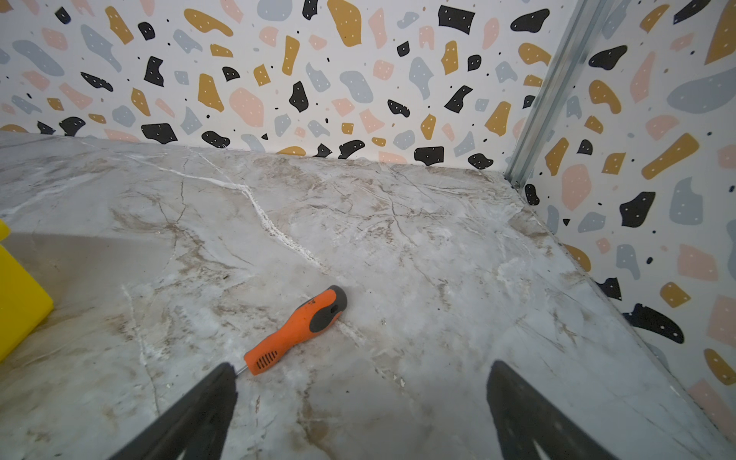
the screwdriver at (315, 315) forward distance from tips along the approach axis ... 85mm.
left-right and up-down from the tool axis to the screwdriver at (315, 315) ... Left 37mm and down 54mm.
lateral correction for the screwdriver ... Left.
